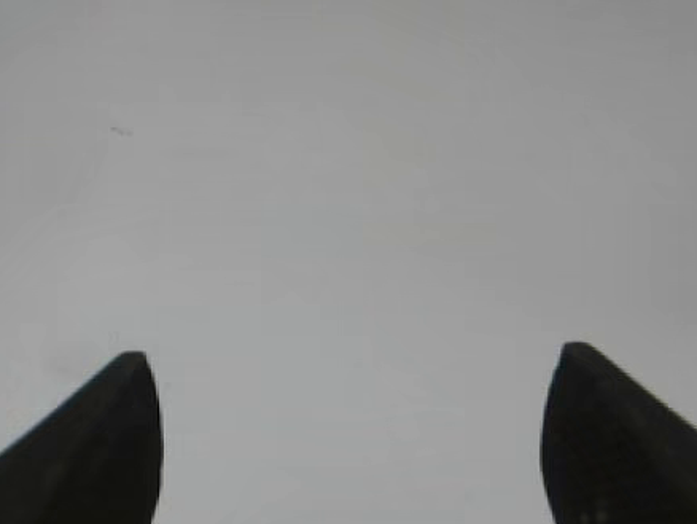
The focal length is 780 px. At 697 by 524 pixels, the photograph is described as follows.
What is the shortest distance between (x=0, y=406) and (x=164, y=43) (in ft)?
0.855

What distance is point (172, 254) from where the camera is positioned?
1.321ft

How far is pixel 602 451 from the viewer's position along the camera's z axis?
0.328 feet

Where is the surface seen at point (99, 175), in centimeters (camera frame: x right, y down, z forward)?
(-13.6, -4.7, 43.1)

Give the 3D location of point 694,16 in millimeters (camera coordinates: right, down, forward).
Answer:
(258, -183, 579)

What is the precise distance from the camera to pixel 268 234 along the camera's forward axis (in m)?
0.416

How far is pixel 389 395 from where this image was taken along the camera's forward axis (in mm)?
364

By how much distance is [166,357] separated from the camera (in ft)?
1.200

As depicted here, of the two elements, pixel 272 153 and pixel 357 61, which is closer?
pixel 272 153

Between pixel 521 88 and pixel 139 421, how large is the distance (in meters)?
0.446

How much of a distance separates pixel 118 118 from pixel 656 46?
372 mm

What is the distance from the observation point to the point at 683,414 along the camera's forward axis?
37.2 centimetres

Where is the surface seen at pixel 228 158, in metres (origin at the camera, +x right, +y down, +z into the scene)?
(-0.069, -0.059, 0.448)

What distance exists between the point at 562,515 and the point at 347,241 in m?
0.308

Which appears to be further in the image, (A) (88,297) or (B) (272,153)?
(B) (272,153)

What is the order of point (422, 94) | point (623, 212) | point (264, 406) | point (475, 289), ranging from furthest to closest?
point (422, 94) > point (623, 212) > point (475, 289) > point (264, 406)

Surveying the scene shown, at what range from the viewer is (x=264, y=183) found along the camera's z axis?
0.438 m

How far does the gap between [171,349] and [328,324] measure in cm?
7.6

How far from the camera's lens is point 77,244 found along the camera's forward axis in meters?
0.401

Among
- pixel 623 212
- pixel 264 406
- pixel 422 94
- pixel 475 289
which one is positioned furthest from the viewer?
pixel 422 94

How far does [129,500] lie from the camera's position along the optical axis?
0.106m

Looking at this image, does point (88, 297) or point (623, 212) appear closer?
point (88, 297)

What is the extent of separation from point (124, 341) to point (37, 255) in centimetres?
6.9
